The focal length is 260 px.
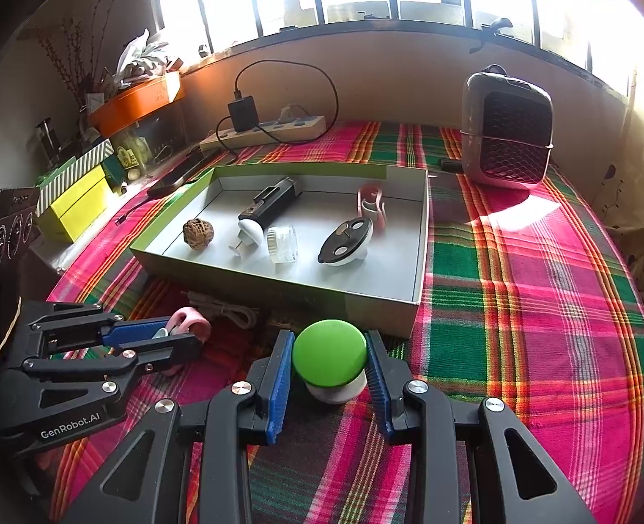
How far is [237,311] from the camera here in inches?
6.42

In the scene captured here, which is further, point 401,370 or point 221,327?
point 221,327

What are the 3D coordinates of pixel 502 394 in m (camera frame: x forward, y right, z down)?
(0.104, 0.100, 0.072)

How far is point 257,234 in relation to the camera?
0.666ft

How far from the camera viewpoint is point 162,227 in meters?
0.227

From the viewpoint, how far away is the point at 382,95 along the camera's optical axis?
419 mm

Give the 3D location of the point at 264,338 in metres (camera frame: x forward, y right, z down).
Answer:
(0.155, -0.036, 0.047)

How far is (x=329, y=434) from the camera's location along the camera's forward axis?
4.31 inches

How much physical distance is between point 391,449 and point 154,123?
2.286 feet

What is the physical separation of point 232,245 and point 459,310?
7.47 inches

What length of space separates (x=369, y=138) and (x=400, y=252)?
10.83 inches

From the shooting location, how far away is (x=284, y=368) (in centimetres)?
9.2

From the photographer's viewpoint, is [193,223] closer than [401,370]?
No

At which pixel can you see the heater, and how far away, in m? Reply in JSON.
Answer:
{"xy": [508, 131], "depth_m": 0.191}

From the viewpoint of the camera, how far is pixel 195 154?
458mm

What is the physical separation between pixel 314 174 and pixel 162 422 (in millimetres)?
239

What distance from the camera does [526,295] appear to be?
0.144 meters

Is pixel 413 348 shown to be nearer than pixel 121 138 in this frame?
Yes
